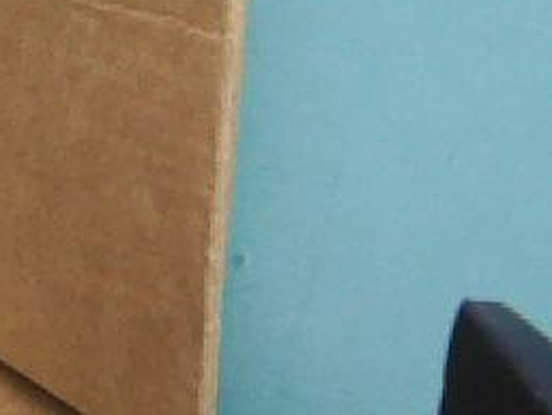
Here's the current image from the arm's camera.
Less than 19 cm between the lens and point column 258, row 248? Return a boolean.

False

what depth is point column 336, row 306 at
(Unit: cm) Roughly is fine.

I'd estimate 31 cm.

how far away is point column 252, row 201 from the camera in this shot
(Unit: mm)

Point column 252, row 201 sits about 311 mm away.

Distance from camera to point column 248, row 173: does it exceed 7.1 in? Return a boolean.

True

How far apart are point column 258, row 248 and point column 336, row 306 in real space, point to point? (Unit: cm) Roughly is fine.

About 3 cm apart.

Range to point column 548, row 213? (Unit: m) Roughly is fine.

Estimated at 0.32 m.

